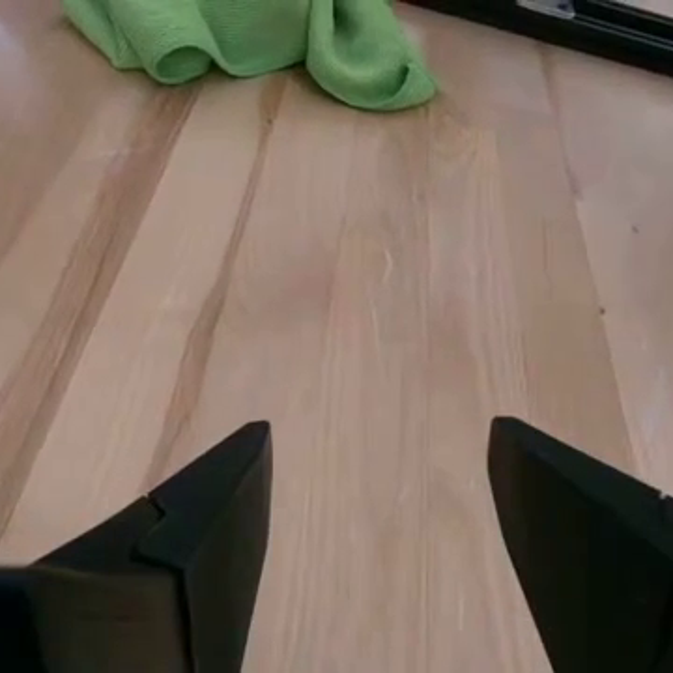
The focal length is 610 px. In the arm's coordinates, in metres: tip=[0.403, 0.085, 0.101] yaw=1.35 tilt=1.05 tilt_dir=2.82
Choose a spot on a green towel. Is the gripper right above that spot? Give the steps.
Green towel: at (171, 38)
Going straight down, the gripper lands at: (289, 611)
Error right in the image ≈ -0.082 m
Error up in the image ≈ 0.281 m
Image right, in the arm's axes = (cos(yaw), sin(yaw)) = (cos(1.35), sin(1.35)) = (0.219, 0.976)
Image up, in the arm's axes = (-sin(yaw), cos(yaw)) = (-0.976, 0.219)
Move = error right × image right + error up × image up = -0.082 × (0.219, 0.976) + 0.281 × (-0.976, 0.219) = (-0.292, -0.018) m
Goal = tip + move = (0.403, 0.085) + (-0.292, -0.018) = (0.111, 0.067) m
Distance to move = √((-0.292)² + (-0.018)²) = 0.293 m
Lined up (within 0.02 m)? 0.293 ≥ 0.02, so no
